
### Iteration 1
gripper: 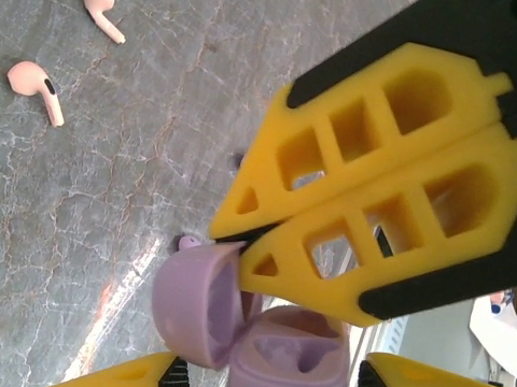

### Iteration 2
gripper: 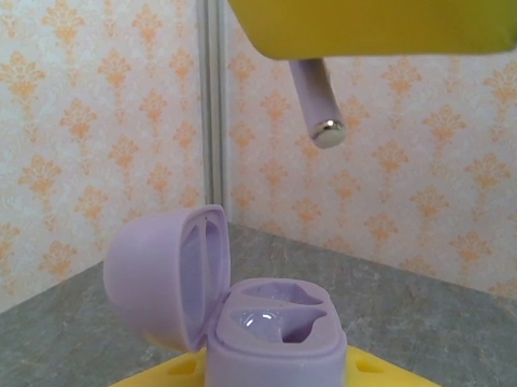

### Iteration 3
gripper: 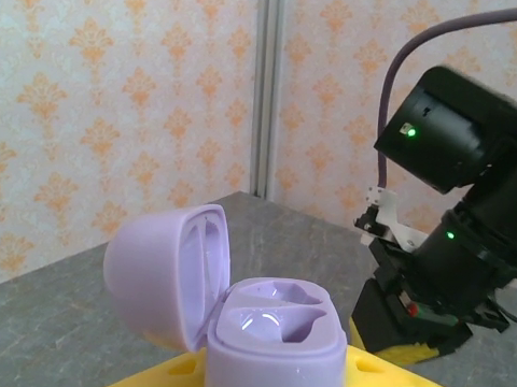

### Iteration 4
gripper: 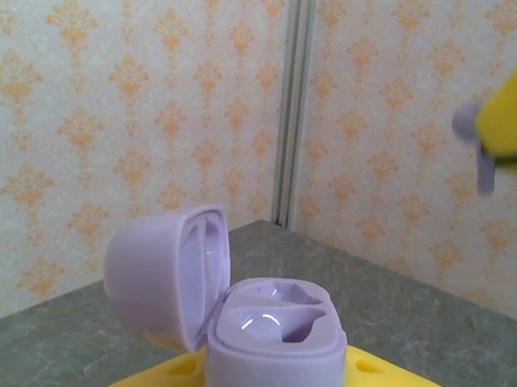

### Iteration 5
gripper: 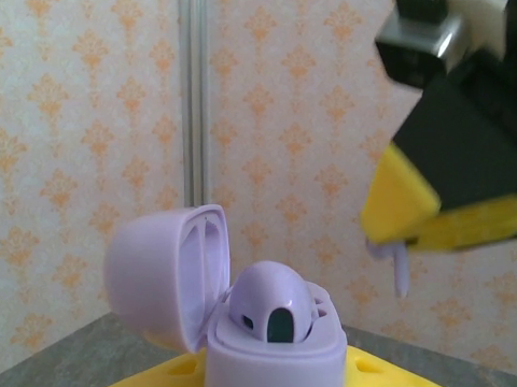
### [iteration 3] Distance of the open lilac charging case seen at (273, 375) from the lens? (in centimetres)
Around 5.0cm.

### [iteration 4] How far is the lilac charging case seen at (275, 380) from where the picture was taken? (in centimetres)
It's about 5.0cm away.

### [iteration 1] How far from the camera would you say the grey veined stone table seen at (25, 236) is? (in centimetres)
20.6cm, roughly.

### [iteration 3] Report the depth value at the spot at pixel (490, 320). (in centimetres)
28.7cm, roughly.

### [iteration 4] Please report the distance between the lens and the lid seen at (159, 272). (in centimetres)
Looks like 6.1cm.

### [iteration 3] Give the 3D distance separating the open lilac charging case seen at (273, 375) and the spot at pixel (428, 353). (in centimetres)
Just about 29.9cm.

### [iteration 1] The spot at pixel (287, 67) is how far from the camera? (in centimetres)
Roughly 36.9cm from the viewpoint.

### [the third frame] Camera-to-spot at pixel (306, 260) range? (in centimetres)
Around 62.4cm.

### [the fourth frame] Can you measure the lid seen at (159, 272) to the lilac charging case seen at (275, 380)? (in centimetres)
They're about 2.2cm apart.

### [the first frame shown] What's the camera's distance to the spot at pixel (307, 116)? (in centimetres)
8.3cm from the camera.

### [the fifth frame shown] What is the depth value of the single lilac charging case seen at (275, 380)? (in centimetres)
The depth is 5.1cm.

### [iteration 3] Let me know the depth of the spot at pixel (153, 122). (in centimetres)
Close to 66.0cm.

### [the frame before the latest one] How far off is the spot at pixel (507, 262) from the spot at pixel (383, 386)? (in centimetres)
Roughly 68.8cm.

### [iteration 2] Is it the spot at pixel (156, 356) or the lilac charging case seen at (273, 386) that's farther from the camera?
The farther one is the spot at pixel (156, 356).

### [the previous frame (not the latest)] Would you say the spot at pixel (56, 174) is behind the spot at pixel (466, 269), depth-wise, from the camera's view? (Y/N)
N

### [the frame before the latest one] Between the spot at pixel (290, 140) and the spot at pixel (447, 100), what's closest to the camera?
I'd say the spot at pixel (447, 100).

